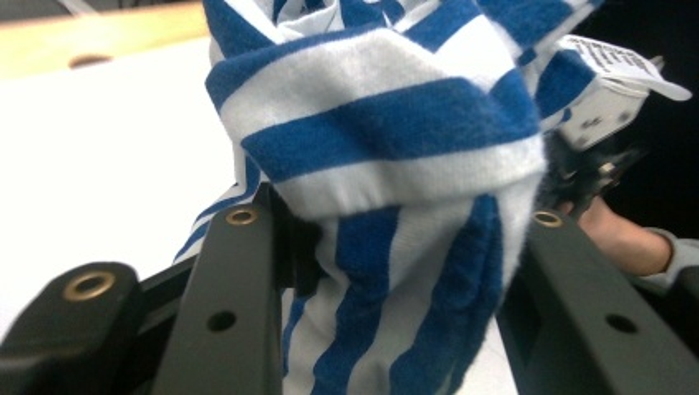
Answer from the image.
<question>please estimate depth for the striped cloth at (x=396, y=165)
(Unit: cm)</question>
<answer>It's about 6.7 cm away.</answer>
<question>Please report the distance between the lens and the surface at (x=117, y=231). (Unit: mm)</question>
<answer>232 mm or so.</answer>
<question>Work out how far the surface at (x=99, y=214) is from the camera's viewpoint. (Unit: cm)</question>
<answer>Its depth is about 23.5 cm.</answer>
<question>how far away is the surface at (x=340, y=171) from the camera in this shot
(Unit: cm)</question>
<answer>About 7.1 cm.</answer>
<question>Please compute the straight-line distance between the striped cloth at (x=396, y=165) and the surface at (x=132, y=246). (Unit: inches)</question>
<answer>Estimated: 8.8 in.</answer>
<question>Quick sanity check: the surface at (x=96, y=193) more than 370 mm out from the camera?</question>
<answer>Nope.</answer>
